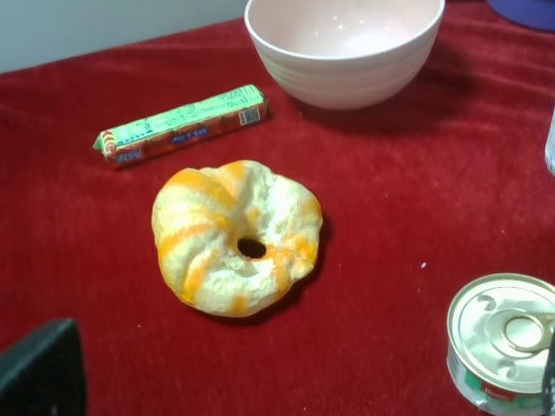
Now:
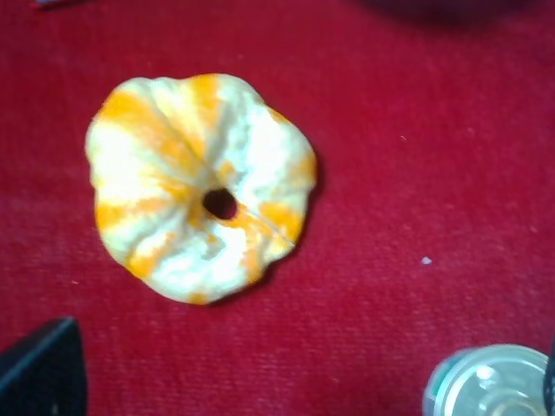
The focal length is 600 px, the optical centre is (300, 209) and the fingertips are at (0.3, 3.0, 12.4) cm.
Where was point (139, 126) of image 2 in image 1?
[190, 181]
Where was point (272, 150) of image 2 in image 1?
[286, 194]
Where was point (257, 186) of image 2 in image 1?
[278, 221]
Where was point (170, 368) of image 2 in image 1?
[220, 378]
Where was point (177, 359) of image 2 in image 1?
[225, 370]
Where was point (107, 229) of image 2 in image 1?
[167, 255]
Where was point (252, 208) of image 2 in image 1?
[277, 244]
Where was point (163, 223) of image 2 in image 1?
[209, 242]
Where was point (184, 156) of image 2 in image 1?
[222, 195]
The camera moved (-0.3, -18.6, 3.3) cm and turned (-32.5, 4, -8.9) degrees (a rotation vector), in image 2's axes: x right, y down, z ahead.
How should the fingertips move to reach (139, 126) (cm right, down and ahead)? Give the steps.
Same point in image 1: (190, 181)
Lens distortion: small
With the camera's turn undone = (190, 181) rotated by (32.5, -4, 8.9) degrees = (152, -244)
Shift in y = -244 − 126 = -370 px
Pixels from centre = -244 − 209 = -453 px
Depth = (focal length × move down − pixels from centre × move ahead) ÷ shift = (600 × (-18.6) − (-453) × 3.3) ÷ (-370) = (-11160 − (-1494.9)) ÷ (-370) = -9665.1 ÷ (-370) = 26.1 cm
Right of the camera = (x − centre x) × depth ÷ focal length = (139 − 300) × 26.1 ÷ 600 = -7.0 cm
Down from the camera = (y − centre y) × depth ÷ focal length = (126 − 209) × 26.1 ÷ 600 = -3.6 cm
Offset = (right, down, depth) − fingertips = (-7.0, -3.6, 26.1) − (0.3, 3.0, 12.4) = (-7.3, -6.6, 13.7) cm
Between the fingers? no
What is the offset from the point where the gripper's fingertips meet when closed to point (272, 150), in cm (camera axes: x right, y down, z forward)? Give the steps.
Same point in image 1: (286, 194)
Lens distortion: small
With the camera's turn undone = (286, 194) rotated by (32.5, -4, 8.9) degrees = (270, -201)
Shift in y = -201 − 150 = -351 px
Pixels from centre = -201 − 209 = -410 px
Depth = (focal length × move down − pixels from centre × move ahead) ÷ shift = (600 × (-18.6) − (-410) × 3.3) ÷ (-351) = (-11160 − (-1353)) ÷ (-351) = -9807 ÷ (-351) = 27.9 cm
Right of the camera = (x − centre x) × depth ÷ focal length = (272 − 300) × 27.9 ÷ 600 = -1.3 cm
Down from the camera = (y − centre y) × depth ÷ focal length = (150 − 209) × 27.9 ÷ 600 = -2.7 cm
Offset = (right, down, depth) − fingertips = (-1.3, -2.7, 27.9) − (0.3, 3.0, 12.4) = (-1.6, -5.7, 15.5) cm
Between the fingers? no
